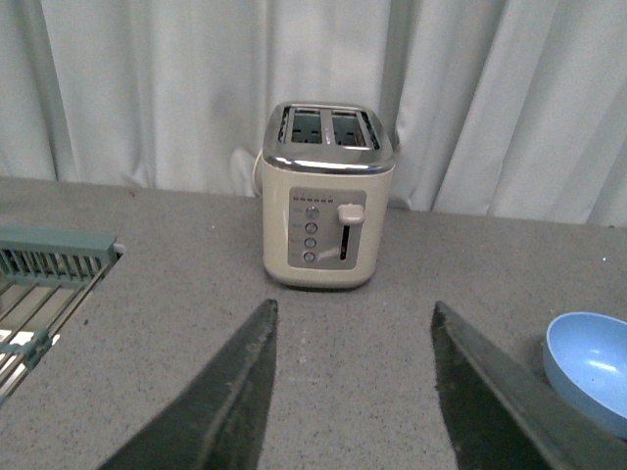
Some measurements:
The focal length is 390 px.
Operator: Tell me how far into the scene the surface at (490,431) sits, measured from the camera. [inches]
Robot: 2.8 inches
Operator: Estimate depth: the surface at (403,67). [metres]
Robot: 0.599 metres
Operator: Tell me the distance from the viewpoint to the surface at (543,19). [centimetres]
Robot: 53.1 centimetres
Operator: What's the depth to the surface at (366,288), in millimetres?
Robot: 531 millimetres
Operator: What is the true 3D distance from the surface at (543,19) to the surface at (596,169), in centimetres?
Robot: 27.8 centimetres
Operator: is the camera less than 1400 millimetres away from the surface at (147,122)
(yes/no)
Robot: yes
